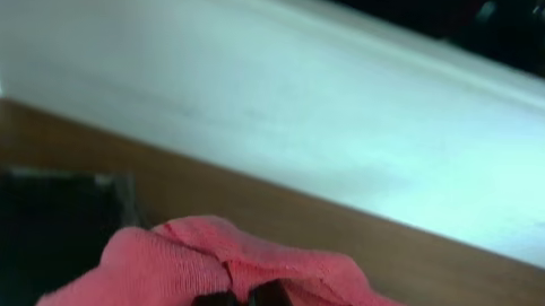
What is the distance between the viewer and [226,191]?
751 mm

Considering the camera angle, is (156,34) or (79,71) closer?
(156,34)

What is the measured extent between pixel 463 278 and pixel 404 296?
168mm

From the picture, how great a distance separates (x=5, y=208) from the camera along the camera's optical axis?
18.93 inches

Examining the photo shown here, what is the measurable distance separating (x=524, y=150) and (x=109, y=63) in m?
0.732

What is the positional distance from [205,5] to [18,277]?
43.9 centimetres

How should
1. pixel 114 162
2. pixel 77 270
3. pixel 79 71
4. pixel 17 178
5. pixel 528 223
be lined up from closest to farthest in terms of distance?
pixel 77 270 < pixel 17 178 < pixel 79 71 < pixel 114 162 < pixel 528 223

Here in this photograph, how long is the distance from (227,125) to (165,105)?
0.405 ft

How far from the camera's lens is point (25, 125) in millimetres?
685

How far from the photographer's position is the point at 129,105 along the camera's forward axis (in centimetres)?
68.8

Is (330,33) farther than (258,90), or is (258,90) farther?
(258,90)

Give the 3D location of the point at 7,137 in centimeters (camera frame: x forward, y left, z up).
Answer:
(65.8, 50.5, 3.0)

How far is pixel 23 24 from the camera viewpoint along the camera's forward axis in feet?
1.888

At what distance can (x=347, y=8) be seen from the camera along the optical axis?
561mm

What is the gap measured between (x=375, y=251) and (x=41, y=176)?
0.642 metres

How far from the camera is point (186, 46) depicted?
578 millimetres

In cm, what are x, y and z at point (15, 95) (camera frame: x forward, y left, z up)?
(70.2, 52.4, 11.7)

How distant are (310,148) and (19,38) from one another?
56.0cm

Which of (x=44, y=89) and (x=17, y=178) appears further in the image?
(x=44, y=89)

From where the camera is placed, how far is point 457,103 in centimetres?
59.9

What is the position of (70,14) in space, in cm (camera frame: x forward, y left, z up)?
(55.5, 32.3, 22.3)

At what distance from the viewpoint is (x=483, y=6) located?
575mm

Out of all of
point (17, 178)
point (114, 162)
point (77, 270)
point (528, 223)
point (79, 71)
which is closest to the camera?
point (77, 270)
